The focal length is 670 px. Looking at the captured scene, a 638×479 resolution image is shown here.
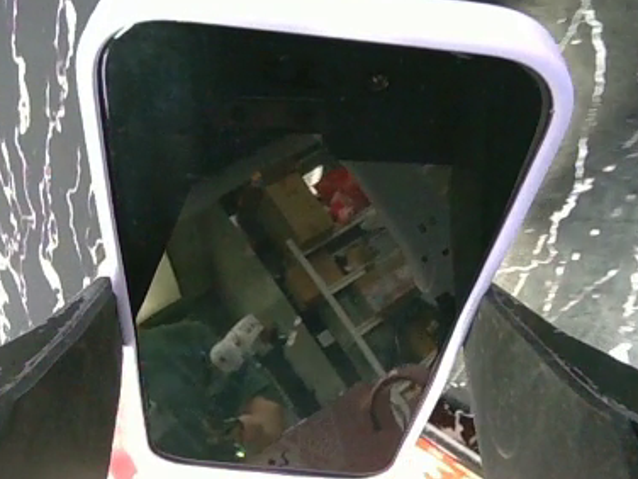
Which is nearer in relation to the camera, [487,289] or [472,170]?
[472,170]

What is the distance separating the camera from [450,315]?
5.43 inches

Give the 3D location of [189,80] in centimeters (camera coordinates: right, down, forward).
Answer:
(-1.9, -2.3, 9.5)

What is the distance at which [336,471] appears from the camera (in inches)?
6.87

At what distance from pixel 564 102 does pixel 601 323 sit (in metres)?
0.17

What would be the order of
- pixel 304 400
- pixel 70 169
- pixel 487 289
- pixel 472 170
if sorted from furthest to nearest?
1. pixel 70 169
2. pixel 304 400
3. pixel 487 289
4. pixel 472 170

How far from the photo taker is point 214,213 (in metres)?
0.12

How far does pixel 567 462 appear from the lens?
3.23 inches

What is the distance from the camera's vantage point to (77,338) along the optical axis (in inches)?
4.07

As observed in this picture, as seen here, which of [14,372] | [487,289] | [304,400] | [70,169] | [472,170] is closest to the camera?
[14,372]

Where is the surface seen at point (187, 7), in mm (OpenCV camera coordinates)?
(-18, -31, 87)

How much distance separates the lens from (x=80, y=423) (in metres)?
0.10

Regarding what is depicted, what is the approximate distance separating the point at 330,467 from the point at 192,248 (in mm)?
81

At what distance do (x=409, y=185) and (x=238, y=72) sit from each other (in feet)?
0.12

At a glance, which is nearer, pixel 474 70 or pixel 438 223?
pixel 474 70

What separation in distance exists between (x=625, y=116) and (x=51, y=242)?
1.270ft

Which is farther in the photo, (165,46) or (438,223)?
(438,223)

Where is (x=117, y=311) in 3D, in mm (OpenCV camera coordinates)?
(-38, 14, 126)

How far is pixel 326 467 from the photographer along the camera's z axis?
0.17 metres

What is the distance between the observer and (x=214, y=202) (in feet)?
0.38

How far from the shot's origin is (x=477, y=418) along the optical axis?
11.9 centimetres

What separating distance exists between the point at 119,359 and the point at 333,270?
0.142ft
